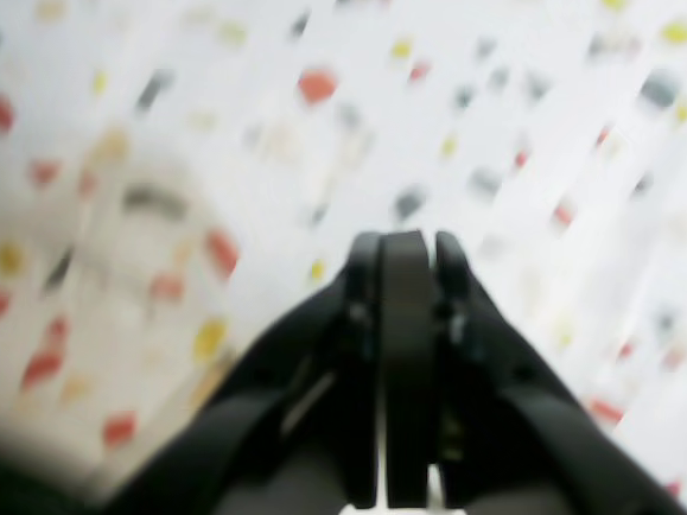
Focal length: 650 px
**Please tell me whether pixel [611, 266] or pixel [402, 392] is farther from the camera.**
pixel [611, 266]

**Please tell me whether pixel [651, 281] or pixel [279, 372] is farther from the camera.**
pixel [651, 281]

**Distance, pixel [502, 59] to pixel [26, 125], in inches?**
6

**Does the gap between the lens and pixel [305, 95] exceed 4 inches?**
Yes.

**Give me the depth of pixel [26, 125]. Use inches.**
8

